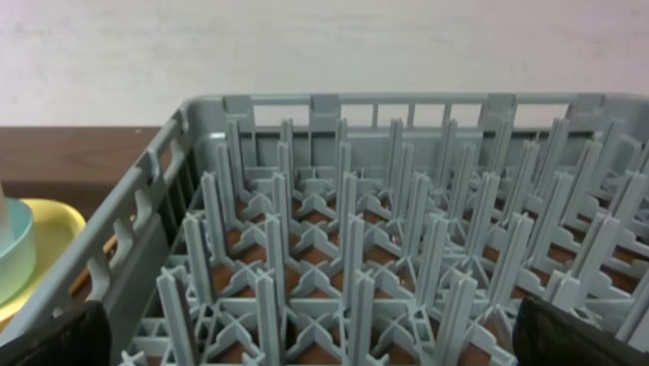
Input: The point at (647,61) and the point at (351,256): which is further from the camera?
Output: the point at (647,61)
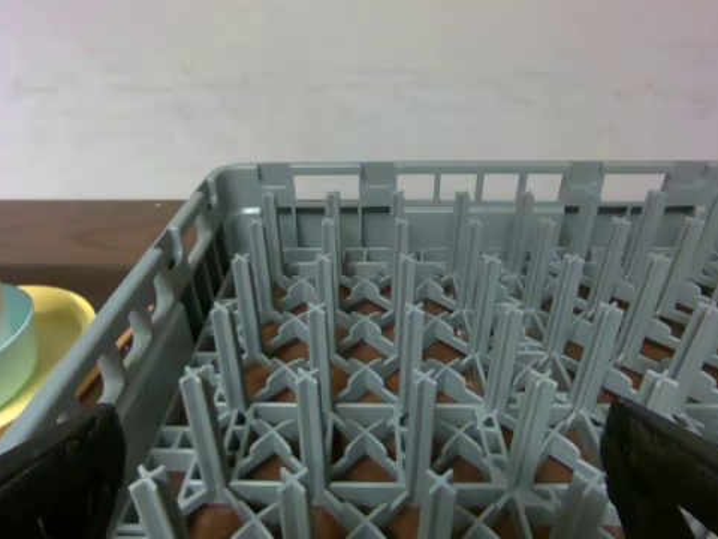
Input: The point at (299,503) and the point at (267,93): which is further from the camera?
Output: the point at (267,93)
